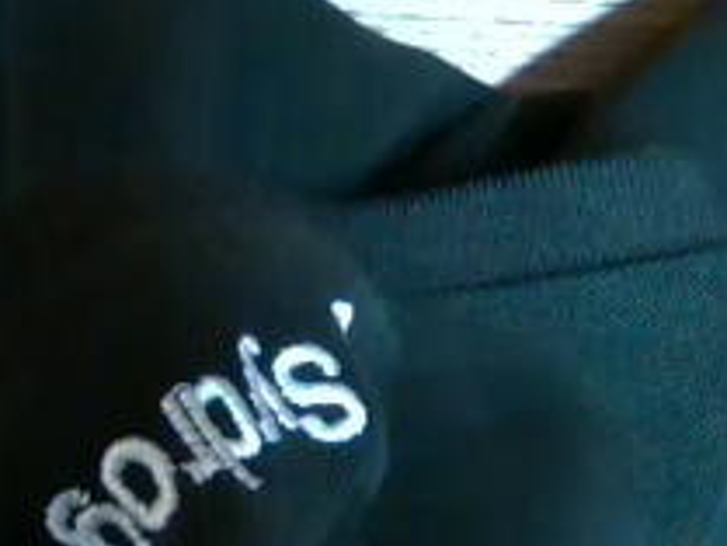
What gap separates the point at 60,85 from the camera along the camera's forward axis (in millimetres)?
219

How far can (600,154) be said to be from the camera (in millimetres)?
230

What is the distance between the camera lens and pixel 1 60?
8.68 inches

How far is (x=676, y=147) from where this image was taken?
0.23 m

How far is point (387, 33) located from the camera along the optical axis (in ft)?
0.78

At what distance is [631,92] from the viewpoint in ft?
0.77
